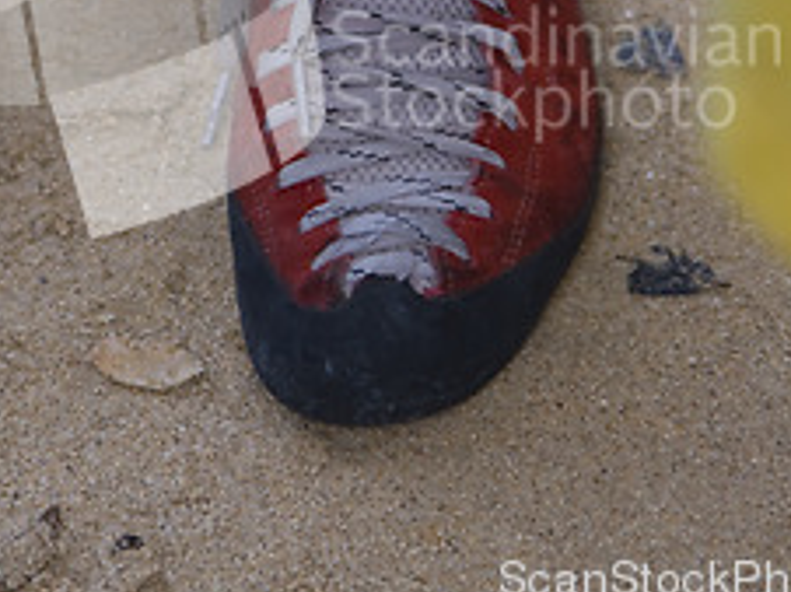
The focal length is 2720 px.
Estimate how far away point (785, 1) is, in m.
0.51
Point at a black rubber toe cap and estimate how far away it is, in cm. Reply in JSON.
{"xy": [386, 334], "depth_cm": 74.8}
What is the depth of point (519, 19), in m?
0.81
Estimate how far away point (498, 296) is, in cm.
76.7
